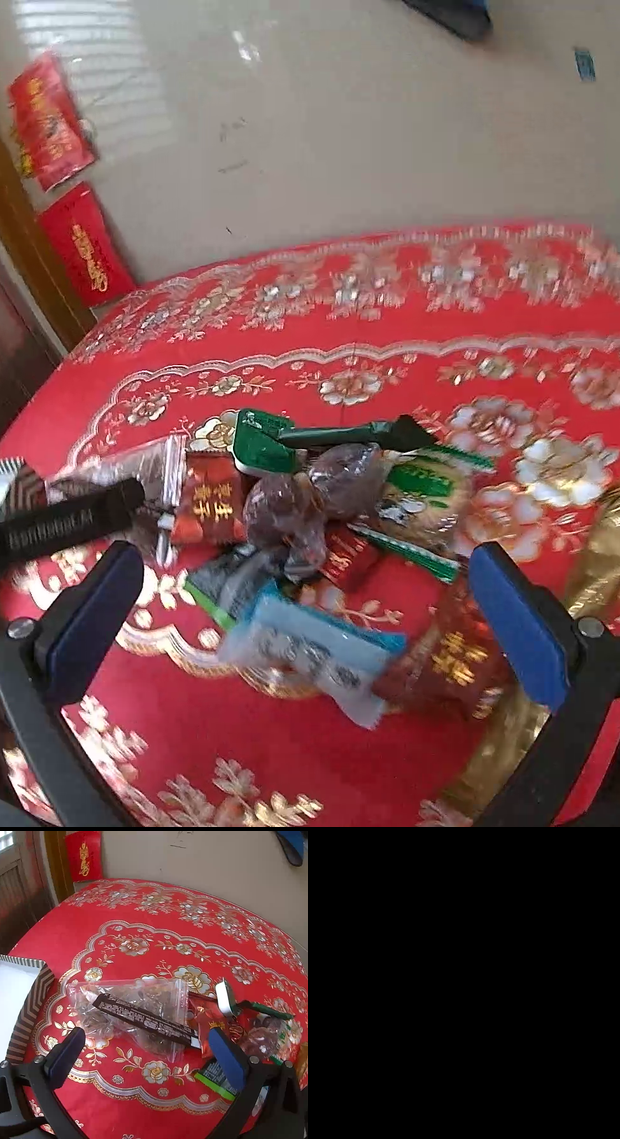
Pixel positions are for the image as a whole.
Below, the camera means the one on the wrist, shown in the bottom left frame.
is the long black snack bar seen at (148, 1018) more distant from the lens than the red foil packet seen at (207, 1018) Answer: No.
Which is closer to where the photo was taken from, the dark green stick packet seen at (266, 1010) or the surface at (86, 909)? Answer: The dark green stick packet seen at (266, 1010).
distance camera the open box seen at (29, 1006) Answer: 13.5 centimeters.
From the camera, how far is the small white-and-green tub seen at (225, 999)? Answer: 16.5 centimeters.
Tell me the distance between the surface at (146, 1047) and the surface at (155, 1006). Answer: 4.6 centimeters.
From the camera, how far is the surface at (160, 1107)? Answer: 11.9 centimeters.
